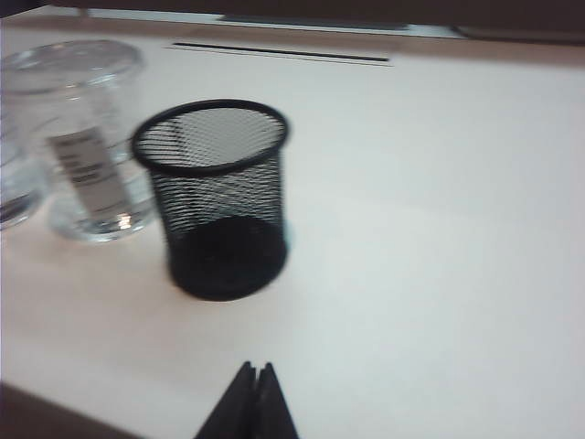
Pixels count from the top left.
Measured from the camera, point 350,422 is 20 cm away.
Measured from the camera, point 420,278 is 28 cm away.
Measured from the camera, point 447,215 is 33 cm away.
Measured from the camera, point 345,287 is 27 cm away.
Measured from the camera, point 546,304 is 26 cm away.
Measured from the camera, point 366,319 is 25 cm away.
